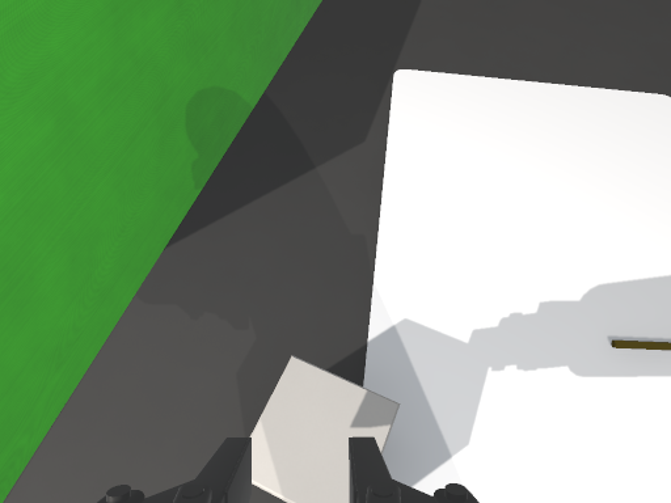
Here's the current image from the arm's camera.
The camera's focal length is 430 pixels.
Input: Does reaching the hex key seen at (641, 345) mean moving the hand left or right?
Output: Right.
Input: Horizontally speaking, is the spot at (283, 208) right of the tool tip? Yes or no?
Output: No.
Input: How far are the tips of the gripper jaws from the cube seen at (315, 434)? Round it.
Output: Approx. 4 centimeters.
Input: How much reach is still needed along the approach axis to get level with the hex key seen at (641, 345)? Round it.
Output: Approx. 10 centimeters.
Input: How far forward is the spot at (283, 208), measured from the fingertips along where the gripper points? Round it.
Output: Approx. 15 centimeters.
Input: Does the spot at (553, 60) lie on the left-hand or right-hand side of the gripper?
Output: Right.
